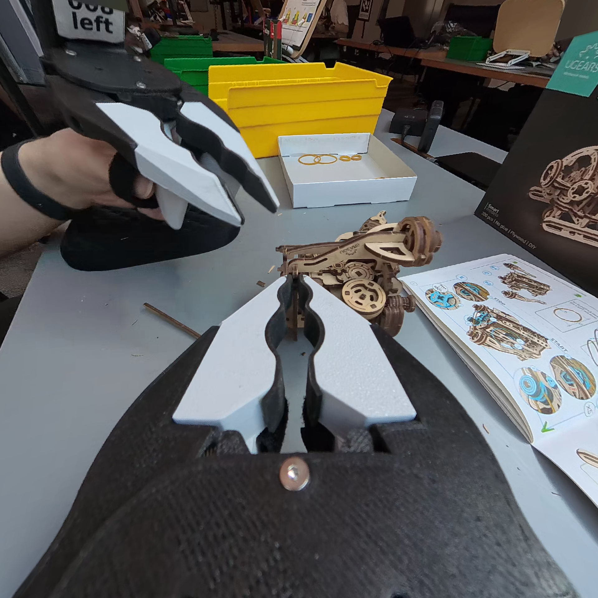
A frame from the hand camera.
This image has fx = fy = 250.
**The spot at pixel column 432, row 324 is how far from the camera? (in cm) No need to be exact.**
22 centimetres

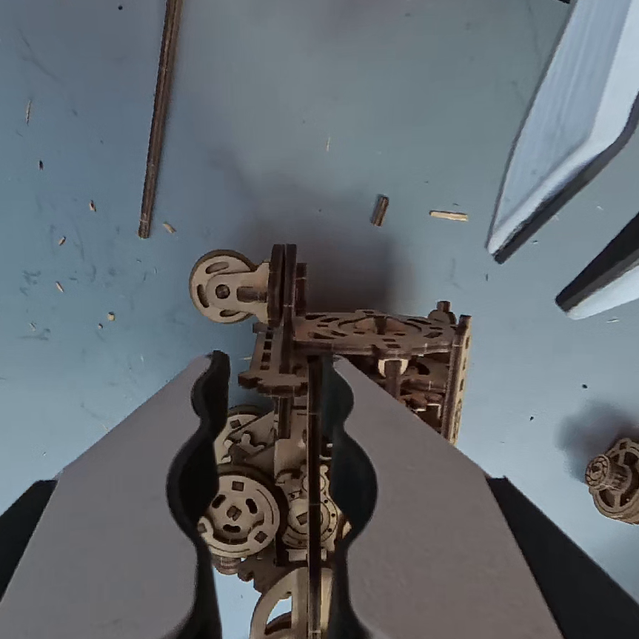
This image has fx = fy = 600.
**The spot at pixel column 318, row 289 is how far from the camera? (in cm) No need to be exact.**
21 centimetres

